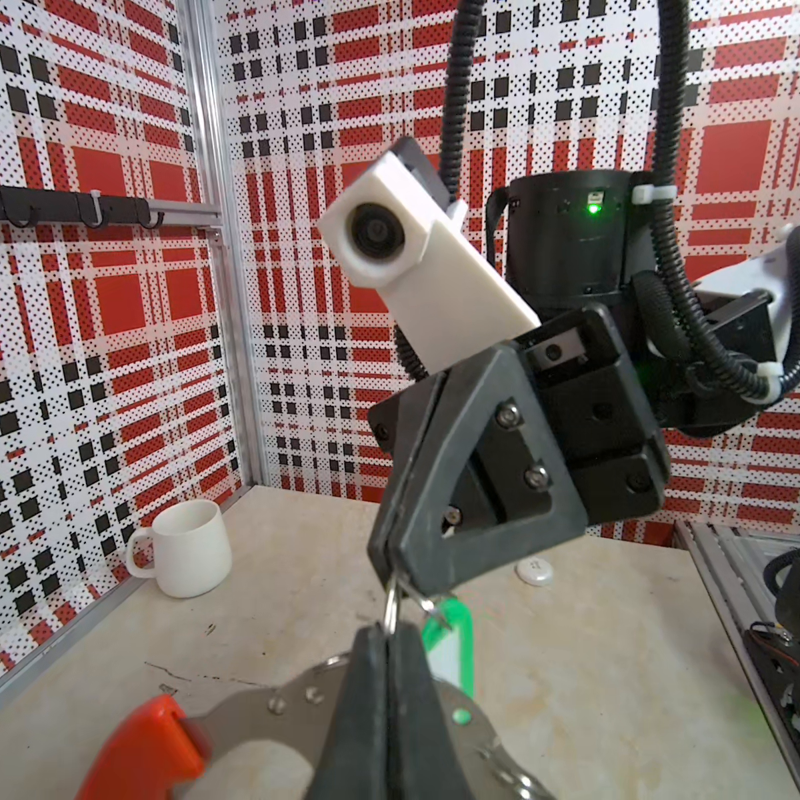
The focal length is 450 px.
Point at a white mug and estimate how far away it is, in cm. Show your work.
Position in the image: (188, 529)
Endpoints: (127, 568), (226, 536)
Apparent size = sqrt((226 - 127)^2 + (568 - 536)^2) = 104 px
Real size: about 14.1 cm
Distance = focal length * real size / apparent size = 450 * 14.1 / 104 = 61.0 cm
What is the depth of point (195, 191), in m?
0.722
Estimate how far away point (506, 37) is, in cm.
57.2
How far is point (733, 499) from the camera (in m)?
0.653
